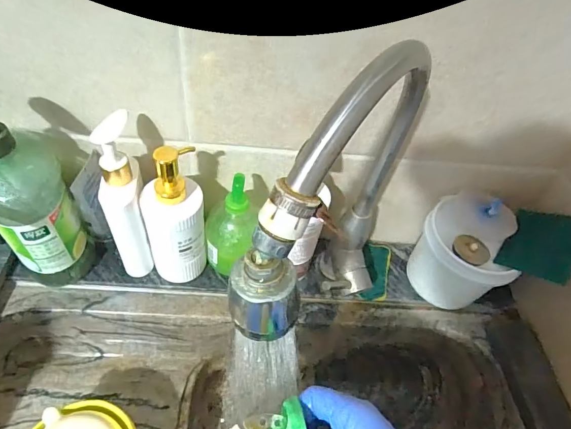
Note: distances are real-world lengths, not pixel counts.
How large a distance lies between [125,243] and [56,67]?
21.8cm

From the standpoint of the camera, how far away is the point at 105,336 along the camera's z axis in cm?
54.8

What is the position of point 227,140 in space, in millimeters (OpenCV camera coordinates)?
(-73, -93, 486)

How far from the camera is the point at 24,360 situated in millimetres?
532

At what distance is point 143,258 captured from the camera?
528 millimetres

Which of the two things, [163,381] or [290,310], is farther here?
[163,381]

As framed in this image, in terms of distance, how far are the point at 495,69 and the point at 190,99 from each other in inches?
13.11

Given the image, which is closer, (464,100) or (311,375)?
(464,100)

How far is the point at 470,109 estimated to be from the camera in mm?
460

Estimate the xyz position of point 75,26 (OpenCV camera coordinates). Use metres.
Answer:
(-0.205, -0.183, 0.371)

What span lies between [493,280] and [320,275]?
228 mm

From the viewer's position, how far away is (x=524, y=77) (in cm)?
43.4

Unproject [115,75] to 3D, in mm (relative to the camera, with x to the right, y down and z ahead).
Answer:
(-183, -148, 410)

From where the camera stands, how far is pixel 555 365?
1.742ft

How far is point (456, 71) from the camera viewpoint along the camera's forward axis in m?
0.43

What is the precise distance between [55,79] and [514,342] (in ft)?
2.14

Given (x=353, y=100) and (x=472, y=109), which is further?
(x=472, y=109)

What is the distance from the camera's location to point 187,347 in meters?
0.58

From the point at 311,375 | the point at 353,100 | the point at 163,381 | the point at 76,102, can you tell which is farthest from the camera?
the point at 311,375

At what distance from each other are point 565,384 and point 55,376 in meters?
0.69

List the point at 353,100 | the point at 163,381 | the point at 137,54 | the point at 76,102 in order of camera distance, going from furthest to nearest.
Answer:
the point at 163,381 → the point at 76,102 → the point at 137,54 → the point at 353,100

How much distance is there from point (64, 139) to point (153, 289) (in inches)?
9.07

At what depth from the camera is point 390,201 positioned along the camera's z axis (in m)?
0.58
